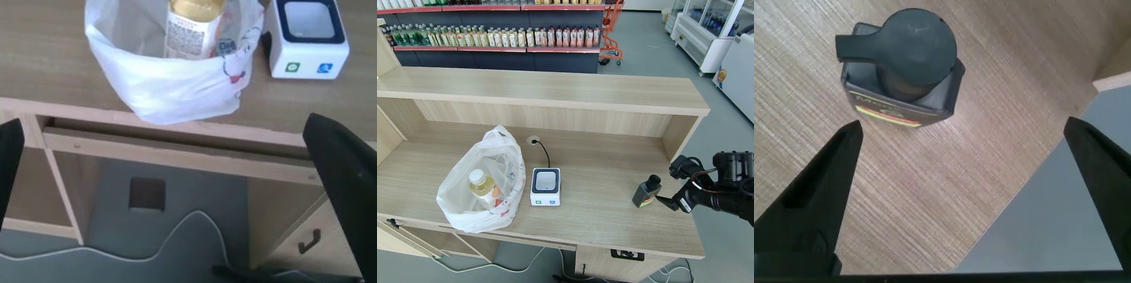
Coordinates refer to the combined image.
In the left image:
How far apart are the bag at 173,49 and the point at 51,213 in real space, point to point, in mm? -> 694 mm.
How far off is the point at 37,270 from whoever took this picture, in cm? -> 100.4 cm.
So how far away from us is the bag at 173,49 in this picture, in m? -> 0.469 m.
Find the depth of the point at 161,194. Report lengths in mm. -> 1190 mm.
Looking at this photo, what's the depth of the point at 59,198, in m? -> 0.992 m.
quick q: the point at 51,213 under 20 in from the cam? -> No.
